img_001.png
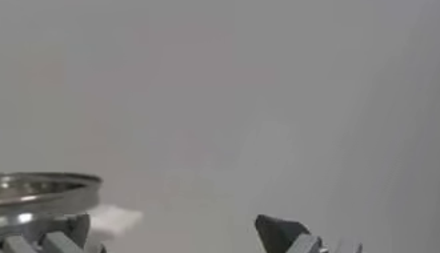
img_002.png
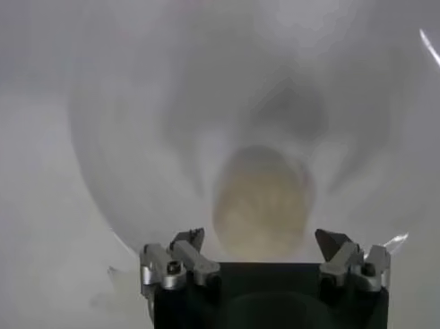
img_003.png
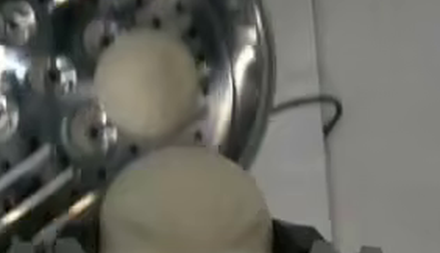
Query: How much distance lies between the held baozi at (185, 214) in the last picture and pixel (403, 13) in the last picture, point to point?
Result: Approximately 54.2 cm.
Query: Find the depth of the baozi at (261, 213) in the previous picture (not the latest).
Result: Somewhere near 25.9 cm.
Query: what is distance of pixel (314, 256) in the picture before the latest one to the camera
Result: Depth: 26.7 cm.
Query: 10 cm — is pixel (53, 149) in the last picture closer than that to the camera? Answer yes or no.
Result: No.
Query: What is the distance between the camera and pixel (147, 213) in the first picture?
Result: That's 65.3 cm.
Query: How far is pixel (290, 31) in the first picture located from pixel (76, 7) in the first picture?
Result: I get 30.3 cm.
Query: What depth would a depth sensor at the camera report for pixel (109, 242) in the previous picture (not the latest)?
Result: I'd say 26.6 cm.
